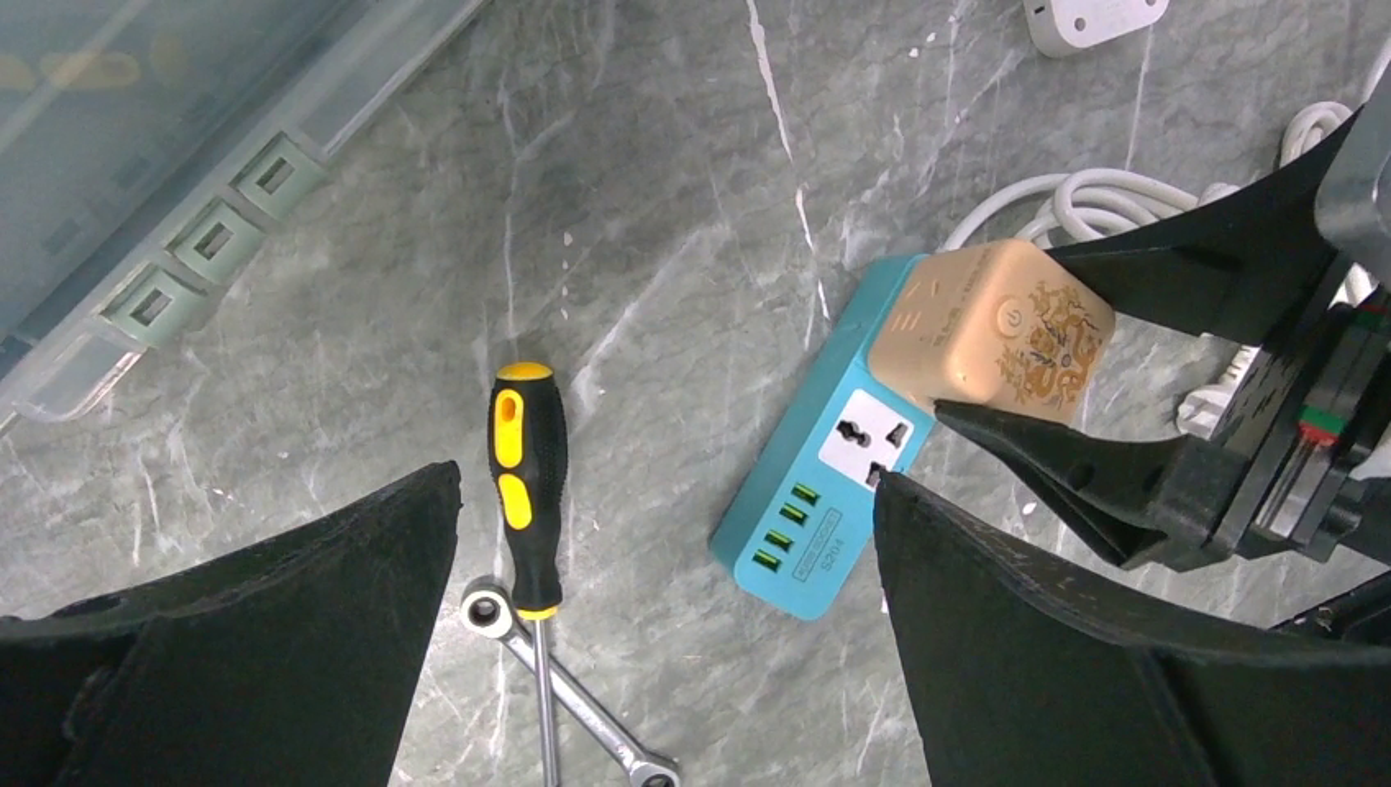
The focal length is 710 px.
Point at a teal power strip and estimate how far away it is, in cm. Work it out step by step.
Location: (794, 528)
Opposite edges: (795, 400), (908, 466)
Size in pixels = √((908 − 795)² + (466 − 400)²) = 131 px
Real size ≈ 5.5 cm
Distance from the camera = focal length × real size ÷ size in pixels = 710 × 5.5 ÷ 131 = 29.8 cm
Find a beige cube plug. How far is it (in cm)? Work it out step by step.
Location: (998, 328)
Opposite edges: (902, 288), (1088, 381)
Size in pixels = √((1088 − 902)² + (381 − 288)²) = 208 px
Real size ≈ 7.4 cm
Distance from the camera = focal length × real size ÷ size in pixels = 710 × 7.4 ÷ 208 = 25.3 cm
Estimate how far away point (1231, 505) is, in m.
0.144
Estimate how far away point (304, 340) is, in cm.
26.6
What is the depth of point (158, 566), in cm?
26.5
